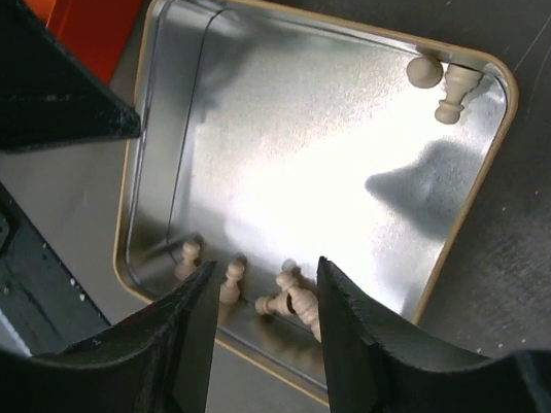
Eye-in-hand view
[request] Can you tell how far the surface at x=166, y=278 is from the camera, in m? Round it. Number only.
[reply] 0.28
[request] Can you tell how far the surface at x=506, y=306 is from the camera, in m? Round it. Number only.
[reply] 0.22
[request] Can you tell how far the surface at x=485, y=291 is from the camera, in m? Round it. Number only.
[reply] 0.22
